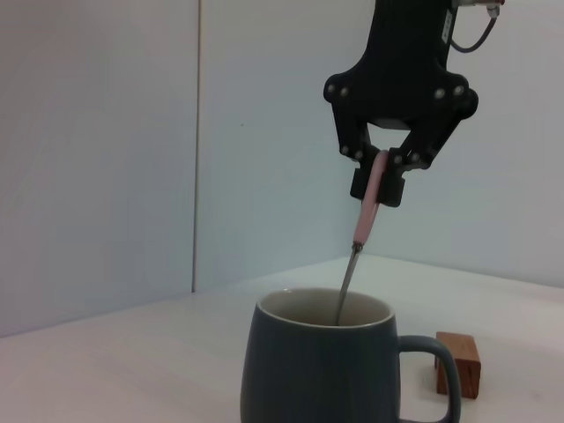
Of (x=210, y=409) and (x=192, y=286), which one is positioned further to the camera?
(x=192, y=286)

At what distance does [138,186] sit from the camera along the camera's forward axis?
606 mm

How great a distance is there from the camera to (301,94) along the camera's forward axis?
83.4 cm

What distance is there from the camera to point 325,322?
1.059 ft

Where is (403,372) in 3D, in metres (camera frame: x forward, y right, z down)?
(0.466, 0.110, 0.137)

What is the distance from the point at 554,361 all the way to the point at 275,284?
0.37 m

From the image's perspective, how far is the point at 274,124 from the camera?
0.79 meters

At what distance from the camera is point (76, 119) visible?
53.4 centimetres

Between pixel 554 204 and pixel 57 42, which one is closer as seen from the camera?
pixel 57 42

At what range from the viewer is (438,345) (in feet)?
0.98

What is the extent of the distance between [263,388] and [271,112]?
0.56 m

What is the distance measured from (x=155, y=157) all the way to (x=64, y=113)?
120mm

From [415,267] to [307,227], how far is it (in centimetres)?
21.2

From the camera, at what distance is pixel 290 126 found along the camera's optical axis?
0.82 meters

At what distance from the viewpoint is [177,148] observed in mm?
644

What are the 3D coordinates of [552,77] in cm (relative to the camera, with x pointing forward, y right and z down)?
(83.1, 42.4, -21.0)

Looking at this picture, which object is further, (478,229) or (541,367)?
(478,229)
